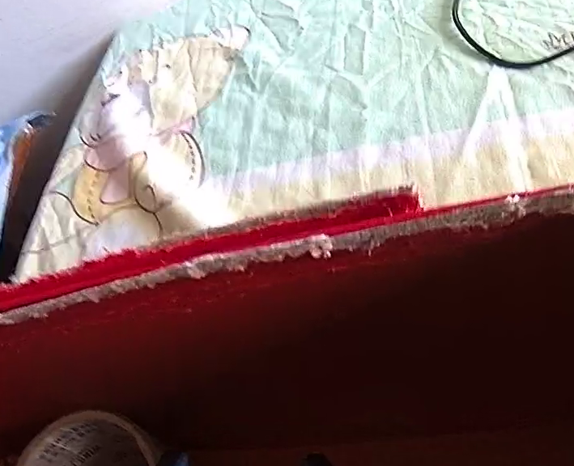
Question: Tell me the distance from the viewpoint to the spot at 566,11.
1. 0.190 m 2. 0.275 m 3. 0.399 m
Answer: 3

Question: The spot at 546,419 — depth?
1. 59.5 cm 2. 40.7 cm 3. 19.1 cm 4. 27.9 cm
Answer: 3

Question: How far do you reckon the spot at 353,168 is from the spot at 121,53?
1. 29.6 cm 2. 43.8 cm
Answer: 2

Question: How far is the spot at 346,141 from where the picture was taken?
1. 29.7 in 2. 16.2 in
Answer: 2

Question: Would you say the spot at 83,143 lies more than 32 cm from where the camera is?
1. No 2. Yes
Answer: 2

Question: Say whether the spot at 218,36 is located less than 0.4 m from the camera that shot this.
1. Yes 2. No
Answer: 2

